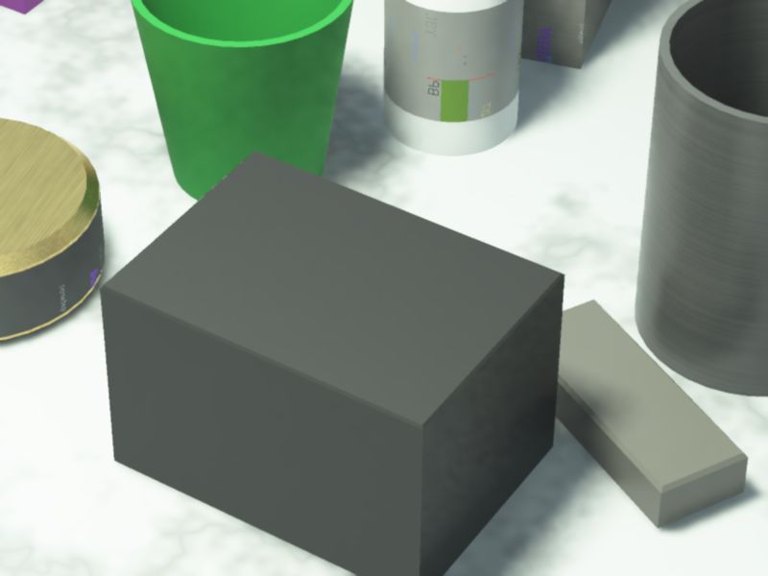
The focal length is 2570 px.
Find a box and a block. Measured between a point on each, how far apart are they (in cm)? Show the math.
Box: at (333, 369), depth ~ 71.7 cm
Block: at (640, 421), depth ~ 78.0 cm
Offset in the image plane ~ 9.4 cm
Depth offset = 78.0 - 71.7 = 6.3 cm
Distance = sqrt(offset in the image plane**2 + depth offset**2) = sqrt(9.4**2 + 6.3**2) = 11.3 cm
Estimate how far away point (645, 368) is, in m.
0.798
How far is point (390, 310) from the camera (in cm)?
73.6
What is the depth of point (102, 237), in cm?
84.9
